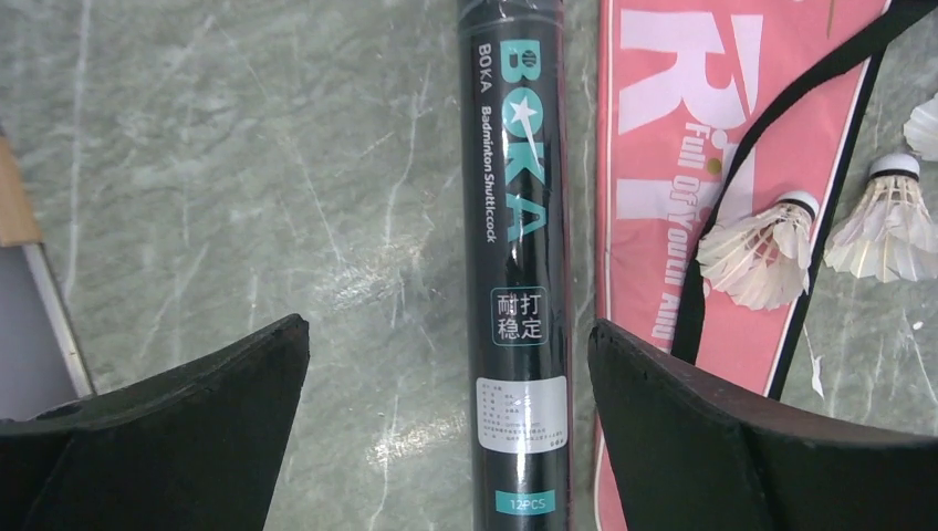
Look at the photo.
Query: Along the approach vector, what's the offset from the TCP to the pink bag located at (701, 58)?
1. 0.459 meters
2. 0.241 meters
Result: 2. 0.241 meters
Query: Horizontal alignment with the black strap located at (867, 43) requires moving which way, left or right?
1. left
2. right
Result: 2. right
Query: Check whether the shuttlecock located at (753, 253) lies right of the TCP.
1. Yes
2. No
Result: 1. Yes
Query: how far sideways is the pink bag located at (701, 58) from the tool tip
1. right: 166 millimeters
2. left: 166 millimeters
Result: 1. right: 166 millimeters
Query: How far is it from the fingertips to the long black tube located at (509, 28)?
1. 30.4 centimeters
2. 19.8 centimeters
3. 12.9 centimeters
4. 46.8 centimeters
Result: 2. 19.8 centimeters
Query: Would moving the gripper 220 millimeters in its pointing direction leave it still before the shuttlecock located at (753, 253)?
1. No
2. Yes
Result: 1. No
